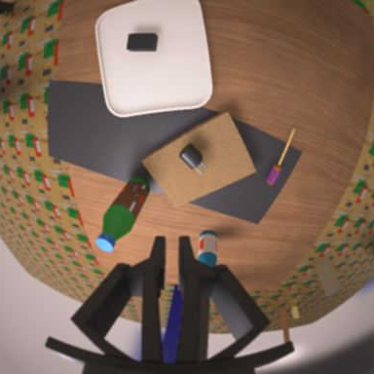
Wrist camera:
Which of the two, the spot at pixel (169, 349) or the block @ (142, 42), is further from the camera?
the spot at pixel (169, 349)
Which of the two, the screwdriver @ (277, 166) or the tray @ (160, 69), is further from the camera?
the screwdriver
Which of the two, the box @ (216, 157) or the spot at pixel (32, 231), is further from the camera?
the spot at pixel (32, 231)
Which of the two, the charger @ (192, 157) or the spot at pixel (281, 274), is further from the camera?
the spot at pixel (281, 274)
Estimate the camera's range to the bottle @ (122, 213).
27.3 cm
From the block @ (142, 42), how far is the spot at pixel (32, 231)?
278.8 cm
